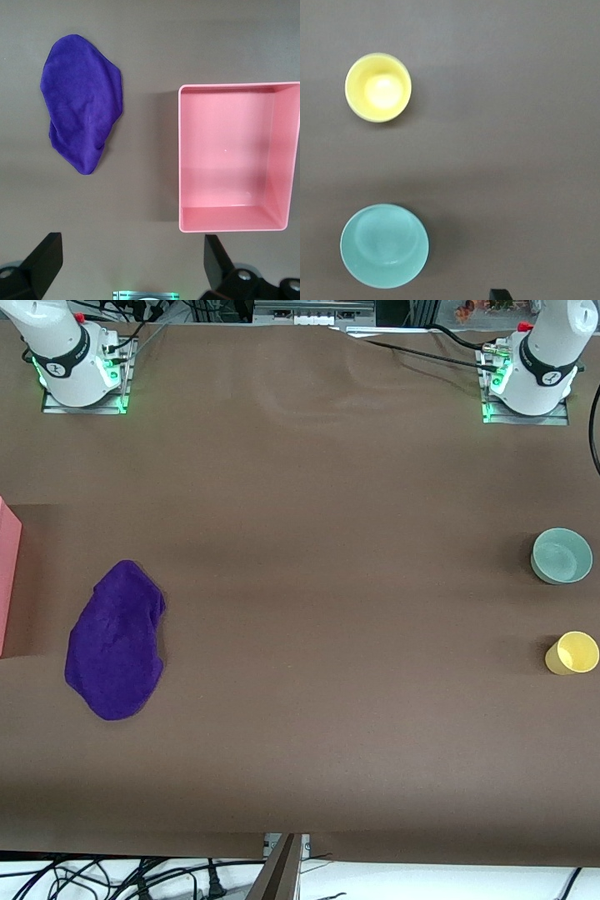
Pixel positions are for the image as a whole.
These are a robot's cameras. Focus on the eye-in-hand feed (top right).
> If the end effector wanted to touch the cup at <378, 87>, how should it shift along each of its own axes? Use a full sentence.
The arm brings its fingertips to the cup at <378, 87> by translating the gripper 3.0 cm to the left, 13.0 cm up and 33.7 cm forward.
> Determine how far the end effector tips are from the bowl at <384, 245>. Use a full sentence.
The gap from the gripper tips to the bowl at <384, 245> is around 37.6 cm.
